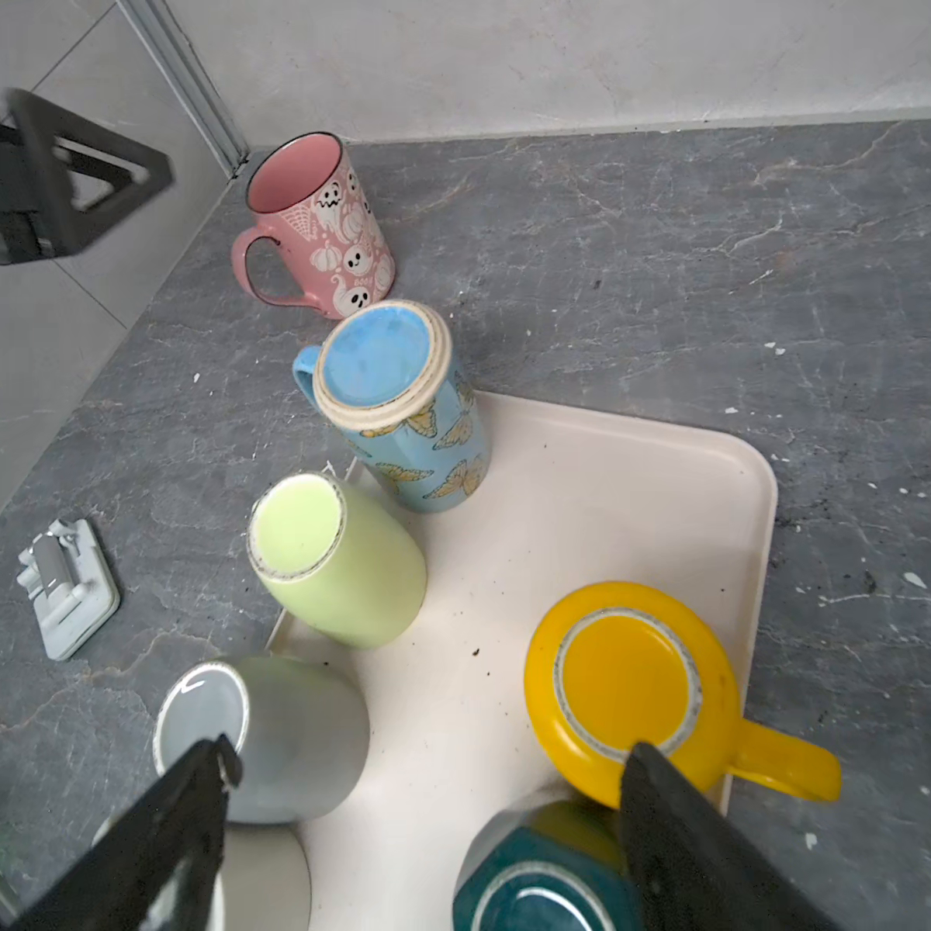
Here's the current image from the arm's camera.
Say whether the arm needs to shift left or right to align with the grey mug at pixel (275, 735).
The grey mug at pixel (275, 735)? left.
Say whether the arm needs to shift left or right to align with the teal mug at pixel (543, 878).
The teal mug at pixel (543, 878)? right.
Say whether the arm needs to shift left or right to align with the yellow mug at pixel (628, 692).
The yellow mug at pixel (628, 692)? right.
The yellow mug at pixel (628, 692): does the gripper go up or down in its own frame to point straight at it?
Go down.
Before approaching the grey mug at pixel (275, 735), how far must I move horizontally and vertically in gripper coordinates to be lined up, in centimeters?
The alignment correction needed for the grey mug at pixel (275, 735) in the end effector's frame is 6.7 cm to the left and 13.0 cm down.
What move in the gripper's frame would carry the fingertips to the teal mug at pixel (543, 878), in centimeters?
The hand-frame displacement from the fingertips to the teal mug at pixel (543, 878) is 4.0 cm to the right, 9.8 cm down and 3.2 cm forward.
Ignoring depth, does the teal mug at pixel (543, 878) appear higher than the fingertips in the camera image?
No.
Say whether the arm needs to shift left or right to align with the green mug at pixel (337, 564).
The green mug at pixel (337, 564)? left.
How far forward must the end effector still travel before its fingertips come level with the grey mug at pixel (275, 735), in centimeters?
Roughly 10.6 cm ahead of the tips.
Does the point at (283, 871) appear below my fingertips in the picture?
Yes.
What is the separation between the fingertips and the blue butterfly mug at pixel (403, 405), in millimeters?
I'd put it at 196 mm.
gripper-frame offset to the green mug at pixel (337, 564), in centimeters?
Move 4.0 cm to the left, 7.3 cm down and 15.4 cm forward.
